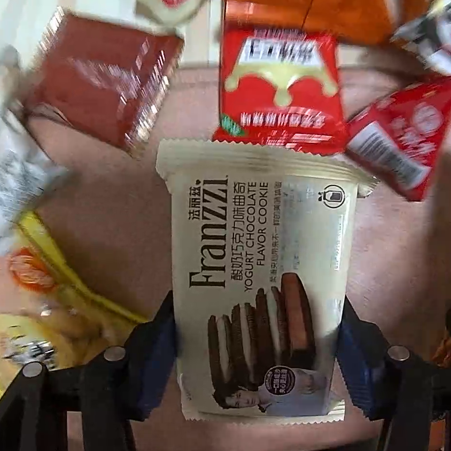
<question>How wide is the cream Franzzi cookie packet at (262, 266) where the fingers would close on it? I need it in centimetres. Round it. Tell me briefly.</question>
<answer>My estimate is 6cm.</answer>
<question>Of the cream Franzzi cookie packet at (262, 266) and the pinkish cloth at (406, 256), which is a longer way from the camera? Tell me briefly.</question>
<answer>The farther one is the pinkish cloth.</answer>
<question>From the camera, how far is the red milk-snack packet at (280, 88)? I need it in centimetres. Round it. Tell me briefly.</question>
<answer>I'd say 15cm.</answer>
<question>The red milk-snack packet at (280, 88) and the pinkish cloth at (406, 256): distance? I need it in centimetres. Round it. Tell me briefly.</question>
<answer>Roughly 14cm in a straight line.</answer>
